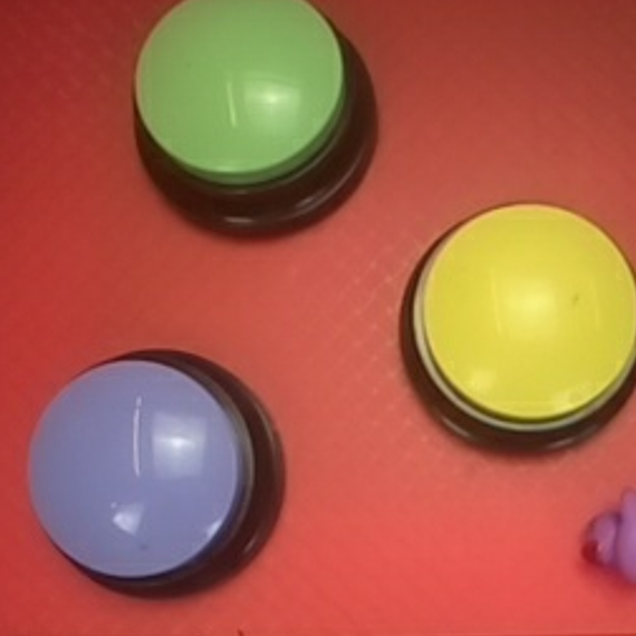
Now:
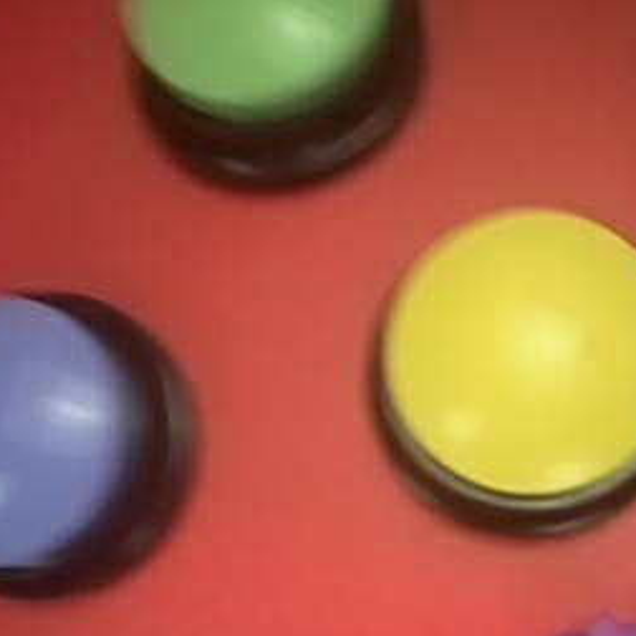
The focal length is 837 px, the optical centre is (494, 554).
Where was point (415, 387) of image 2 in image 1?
[447, 359]
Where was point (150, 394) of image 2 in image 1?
[245, 413]
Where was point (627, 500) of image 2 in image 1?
[620, 405]
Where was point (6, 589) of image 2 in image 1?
[159, 594]
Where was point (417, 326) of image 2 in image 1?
[440, 313]
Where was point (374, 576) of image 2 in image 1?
[444, 510]
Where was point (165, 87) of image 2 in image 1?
[185, 168]
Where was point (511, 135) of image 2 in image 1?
[456, 148]
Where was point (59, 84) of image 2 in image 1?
[78, 183]
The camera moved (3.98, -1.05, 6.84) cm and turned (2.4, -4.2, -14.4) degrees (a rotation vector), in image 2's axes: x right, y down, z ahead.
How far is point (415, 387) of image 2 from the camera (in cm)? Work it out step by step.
Same point in image 1: (447, 359)
Lens distortion: small
With the camera's turn undone = (447, 359) rotated by (-2.4, 4.2, 14.4) degrees = (553, 397)
Parallax in x = 553 - 415 = 138 px
Pixels from centre = 553 - 494 = 59 px
Depth = (focal length * move right - pixels from centre * move ahead) / parallax = (837 * 3.98 - 59 * 6.84) / 138 = (3331.26 - 403.56) / 138 = 2927.7 / 138 = 21.2 cm
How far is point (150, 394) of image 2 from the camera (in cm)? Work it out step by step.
Same point in image 1: (245, 413)
Lens distortion: small
With the camera's turn undone = (245, 413) rotated by (-2.4, 4.2, 14.4) degrees = (349, 402)
Parallax in x = 349 - 150 = 199 px
Pixels from centre = 349 - 494 = -145 px
Depth = (focal length * move right - pixels from centre * move ahead) / parallax = (837 * 3.98 - (-145) * 6.84) / 199 = (3331.26 - (-991.8)) / 199 = 4323.06 / 199 = 21.7 cm
